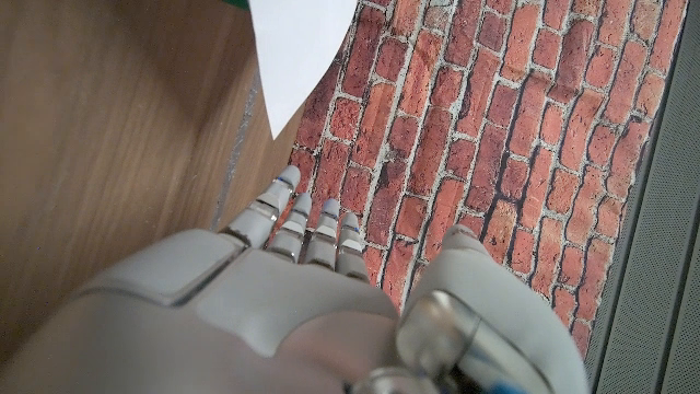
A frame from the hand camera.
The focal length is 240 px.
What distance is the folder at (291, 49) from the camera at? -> Close to 14.6 cm.
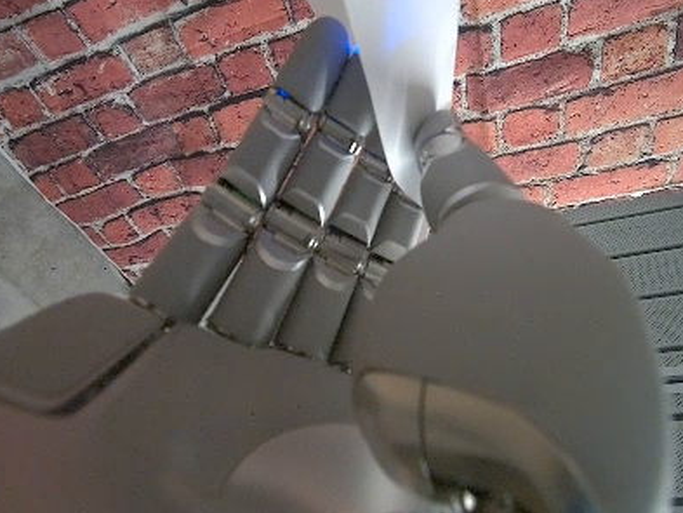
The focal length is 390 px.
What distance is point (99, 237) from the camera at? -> Close to 89.6 cm.
